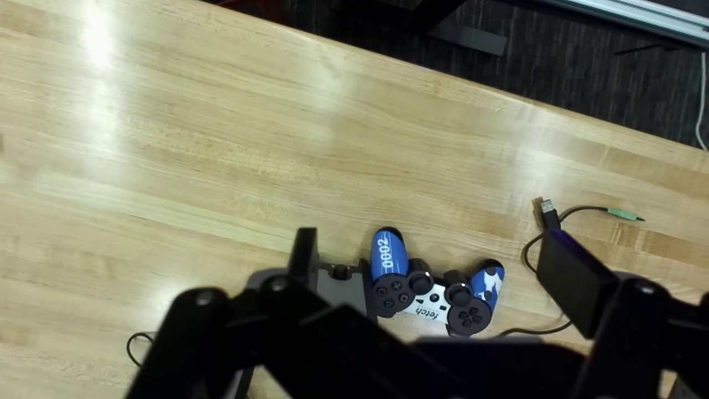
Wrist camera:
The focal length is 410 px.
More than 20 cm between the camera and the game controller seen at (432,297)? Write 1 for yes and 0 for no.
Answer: 1
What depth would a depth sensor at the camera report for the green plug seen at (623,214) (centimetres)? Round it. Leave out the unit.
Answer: 47
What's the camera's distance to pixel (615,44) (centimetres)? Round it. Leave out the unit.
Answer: 141
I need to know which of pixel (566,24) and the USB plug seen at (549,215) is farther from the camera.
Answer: pixel (566,24)
